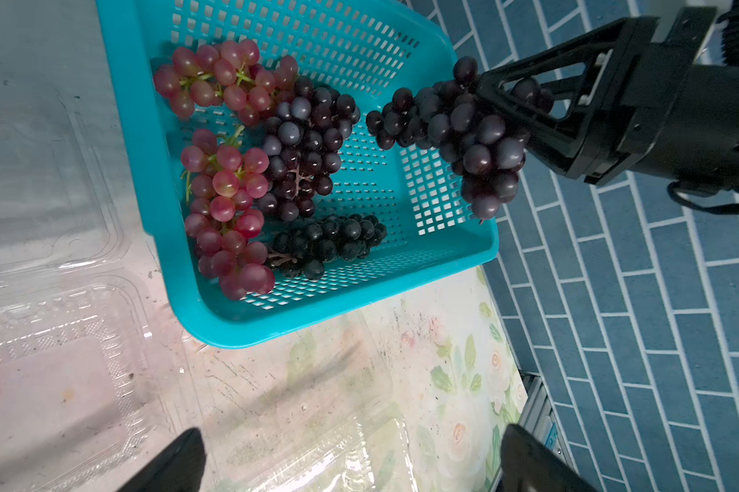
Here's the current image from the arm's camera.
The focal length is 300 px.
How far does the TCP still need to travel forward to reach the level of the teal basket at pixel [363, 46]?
32.5 centimetres.
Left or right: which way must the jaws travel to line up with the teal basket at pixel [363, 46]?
Right.
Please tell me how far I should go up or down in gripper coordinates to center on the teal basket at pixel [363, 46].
13.3 centimetres up.
